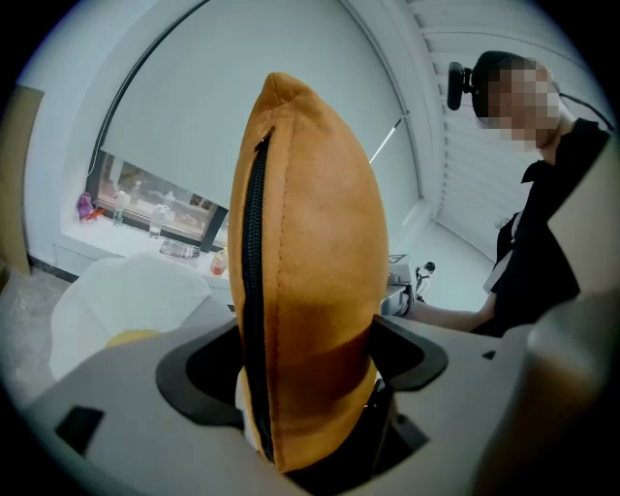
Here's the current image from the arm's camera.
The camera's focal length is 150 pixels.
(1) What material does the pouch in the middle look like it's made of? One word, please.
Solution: leather
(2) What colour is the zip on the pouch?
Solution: black
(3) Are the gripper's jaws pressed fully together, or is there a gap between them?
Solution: open, around an object
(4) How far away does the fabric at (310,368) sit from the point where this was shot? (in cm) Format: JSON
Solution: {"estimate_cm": 6.3}
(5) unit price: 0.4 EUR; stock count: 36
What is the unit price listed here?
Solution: 0.4 EUR
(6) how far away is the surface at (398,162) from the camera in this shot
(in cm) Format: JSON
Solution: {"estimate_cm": 145.4}
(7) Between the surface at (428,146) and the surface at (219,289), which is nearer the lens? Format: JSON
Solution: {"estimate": "surface at (219,289)"}
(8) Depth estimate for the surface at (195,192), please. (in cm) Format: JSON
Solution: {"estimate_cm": 69.5}
